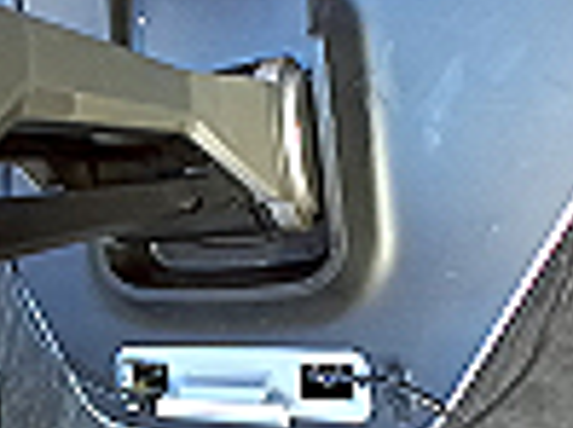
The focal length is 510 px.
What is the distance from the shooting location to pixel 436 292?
1.261 feet

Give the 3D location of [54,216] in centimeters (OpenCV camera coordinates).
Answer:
(-7.8, 0.1, 16.0)

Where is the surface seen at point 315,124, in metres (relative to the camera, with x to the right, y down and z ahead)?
(0.019, -0.064, 0.374)

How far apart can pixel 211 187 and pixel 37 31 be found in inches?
5.34

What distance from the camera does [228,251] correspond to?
45.9 cm

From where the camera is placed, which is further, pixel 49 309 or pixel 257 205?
pixel 49 309

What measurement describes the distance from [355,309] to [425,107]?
6.19 inches

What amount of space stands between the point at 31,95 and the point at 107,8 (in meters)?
0.362

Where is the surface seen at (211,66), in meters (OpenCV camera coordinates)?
(-0.069, -0.134, 0.459)

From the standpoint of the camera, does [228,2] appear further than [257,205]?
Yes

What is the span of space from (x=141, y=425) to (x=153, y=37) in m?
0.365

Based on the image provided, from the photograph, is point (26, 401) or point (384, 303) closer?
point (384, 303)

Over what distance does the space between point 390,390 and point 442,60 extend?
243 millimetres

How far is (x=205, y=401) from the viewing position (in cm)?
40.2

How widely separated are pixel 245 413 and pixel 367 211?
7.18 inches

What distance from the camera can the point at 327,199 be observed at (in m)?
0.380

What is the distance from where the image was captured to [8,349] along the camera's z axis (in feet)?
2.938

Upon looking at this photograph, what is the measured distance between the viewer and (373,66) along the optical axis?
397 millimetres

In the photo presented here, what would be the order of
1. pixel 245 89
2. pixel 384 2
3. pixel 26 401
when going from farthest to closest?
pixel 26 401 > pixel 384 2 > pixel 245 89

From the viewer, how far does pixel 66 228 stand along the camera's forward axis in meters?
0.164

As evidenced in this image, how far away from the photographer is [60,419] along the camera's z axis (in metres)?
0.878

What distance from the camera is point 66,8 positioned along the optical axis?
0.468 meters

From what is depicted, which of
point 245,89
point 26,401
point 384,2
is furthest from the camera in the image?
point 26,401
